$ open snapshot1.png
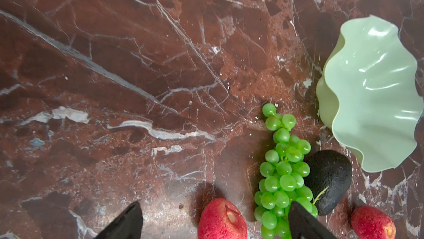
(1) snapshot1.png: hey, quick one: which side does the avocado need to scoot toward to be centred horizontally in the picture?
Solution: Left
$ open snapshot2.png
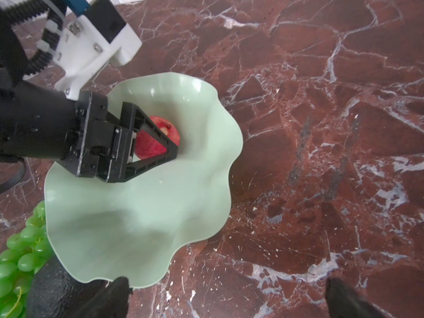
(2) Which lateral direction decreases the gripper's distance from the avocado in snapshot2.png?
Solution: Left
